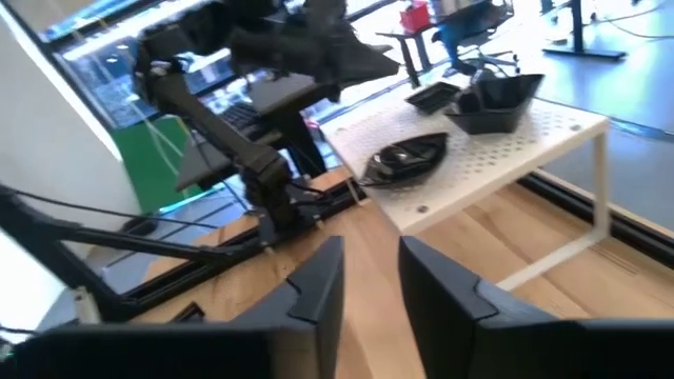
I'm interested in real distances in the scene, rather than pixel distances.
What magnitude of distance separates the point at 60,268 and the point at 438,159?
2.077ft

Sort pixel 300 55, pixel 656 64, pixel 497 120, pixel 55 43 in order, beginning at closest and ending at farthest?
pixel 497 120 < pixel 300 55 < pixel 656 64 < pixel 55 43

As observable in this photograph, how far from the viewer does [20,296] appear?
2394mm

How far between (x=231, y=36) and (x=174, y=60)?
258 mm

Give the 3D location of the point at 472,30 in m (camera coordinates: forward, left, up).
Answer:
(2.648, -1.008, 1.251)

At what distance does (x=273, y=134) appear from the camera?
1.036 meters

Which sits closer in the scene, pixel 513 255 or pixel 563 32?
pixel 513 255

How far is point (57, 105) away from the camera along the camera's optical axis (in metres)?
2.739

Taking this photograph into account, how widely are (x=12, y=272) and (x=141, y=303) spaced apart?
8.628ft

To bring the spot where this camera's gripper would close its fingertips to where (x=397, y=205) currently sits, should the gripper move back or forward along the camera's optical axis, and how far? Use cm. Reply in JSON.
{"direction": "forward", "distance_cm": 23.4}

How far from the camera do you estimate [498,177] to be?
317 mm

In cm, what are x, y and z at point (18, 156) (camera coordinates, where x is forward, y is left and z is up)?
(257.1, 247.7, 25.7)

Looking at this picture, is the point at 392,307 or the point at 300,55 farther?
the point at 392,307

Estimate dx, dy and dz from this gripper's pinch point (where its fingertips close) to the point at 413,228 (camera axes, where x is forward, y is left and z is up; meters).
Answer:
(0.203, -0.054, -0.017)

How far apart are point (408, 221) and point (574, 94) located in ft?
8.559

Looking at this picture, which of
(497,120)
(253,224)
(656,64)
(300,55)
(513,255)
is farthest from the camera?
(656,64)

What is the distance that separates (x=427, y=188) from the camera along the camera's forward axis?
1.132ft

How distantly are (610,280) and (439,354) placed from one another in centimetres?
38.6

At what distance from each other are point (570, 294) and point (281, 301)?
39.9 cm

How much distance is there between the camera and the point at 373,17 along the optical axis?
319.9cm

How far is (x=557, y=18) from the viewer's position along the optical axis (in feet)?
10.797

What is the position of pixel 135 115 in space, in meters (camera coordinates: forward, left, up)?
(3.059, 1.882, 0.676)

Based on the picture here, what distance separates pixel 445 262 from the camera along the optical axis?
0.273 feet

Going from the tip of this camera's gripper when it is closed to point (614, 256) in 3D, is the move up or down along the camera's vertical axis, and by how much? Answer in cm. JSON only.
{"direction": "down", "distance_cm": 5.5}

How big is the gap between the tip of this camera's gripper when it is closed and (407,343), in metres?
0.324

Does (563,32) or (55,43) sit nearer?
(55,43)

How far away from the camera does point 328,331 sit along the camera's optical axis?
0.070 metres
